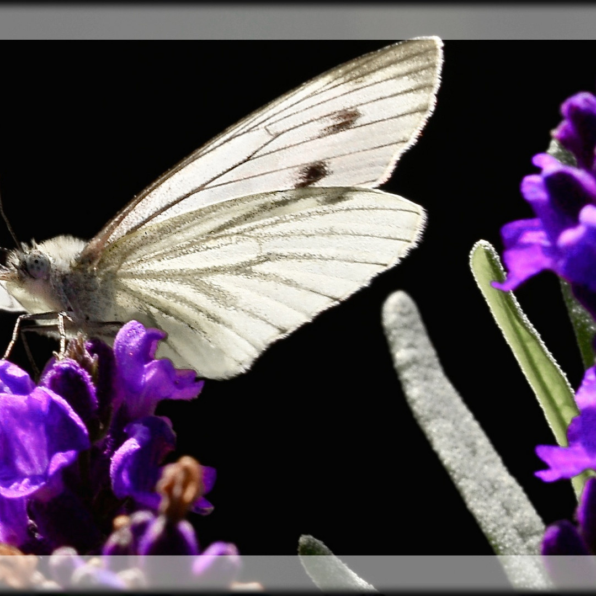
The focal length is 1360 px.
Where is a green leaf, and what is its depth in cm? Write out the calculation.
Pixel: (465, 448)
Edge pixels: (384, 303), (540, 587)
Size in pixels = √((540 - 384)² + (587 - 303)²) = 324 px
Real size ≈ 2.5 cm
Distance from the camera = focal length · real size / size in pixels = 1360 · 2.5 / 324 = 10.5 cm
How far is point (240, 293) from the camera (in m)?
0.121
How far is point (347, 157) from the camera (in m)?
0.114
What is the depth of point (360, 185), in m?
0.114
